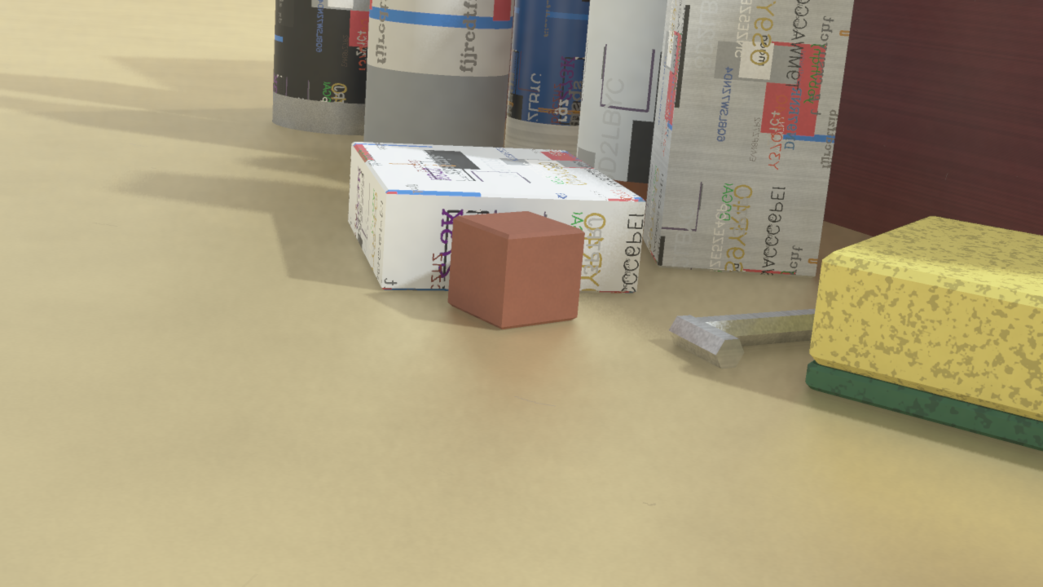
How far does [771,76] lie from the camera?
1.267ft

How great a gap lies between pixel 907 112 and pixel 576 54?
17.6 cm

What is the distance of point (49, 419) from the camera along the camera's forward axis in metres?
0.243

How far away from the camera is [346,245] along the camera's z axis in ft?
1.303

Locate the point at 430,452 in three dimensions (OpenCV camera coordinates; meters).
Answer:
(-0.017, 0.030, 0.242)

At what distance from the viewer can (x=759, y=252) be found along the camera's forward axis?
0.400 meters

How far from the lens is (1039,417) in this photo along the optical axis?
0.879 ft

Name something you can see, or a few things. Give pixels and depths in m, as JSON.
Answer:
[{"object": "block", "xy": [515, 268], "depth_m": 0.320}]

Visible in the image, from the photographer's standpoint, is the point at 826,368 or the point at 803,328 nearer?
the point at 826,368

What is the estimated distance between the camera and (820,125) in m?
0.390

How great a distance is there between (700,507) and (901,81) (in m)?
0.277

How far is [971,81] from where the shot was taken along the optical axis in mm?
432

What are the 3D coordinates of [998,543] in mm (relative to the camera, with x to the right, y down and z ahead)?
(82, 43, 223)

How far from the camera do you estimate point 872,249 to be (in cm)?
29.7

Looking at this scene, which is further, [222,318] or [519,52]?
[519,52]

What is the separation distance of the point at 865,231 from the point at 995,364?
0.214m

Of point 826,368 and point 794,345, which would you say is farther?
point 794,345

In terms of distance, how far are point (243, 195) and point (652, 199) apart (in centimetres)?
14.6
